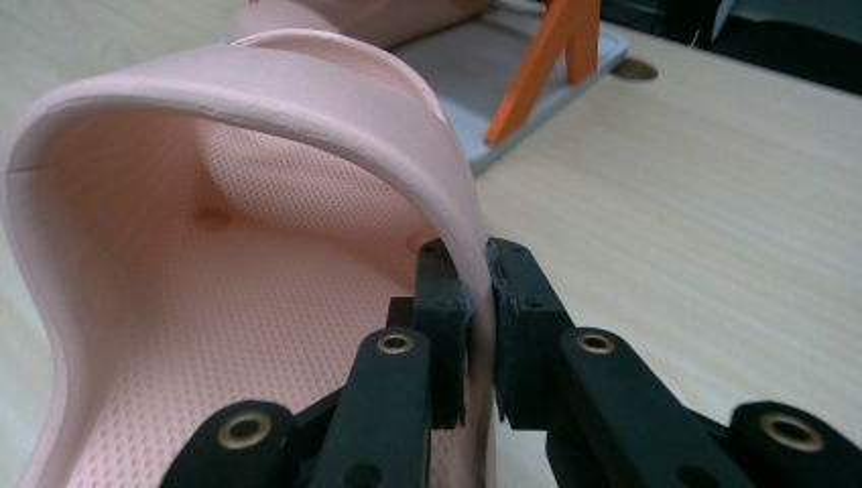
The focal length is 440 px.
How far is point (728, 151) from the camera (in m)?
0.288
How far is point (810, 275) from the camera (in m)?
0.216
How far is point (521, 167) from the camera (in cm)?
26.3
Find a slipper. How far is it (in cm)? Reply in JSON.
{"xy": [385, 23], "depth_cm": 32.1}
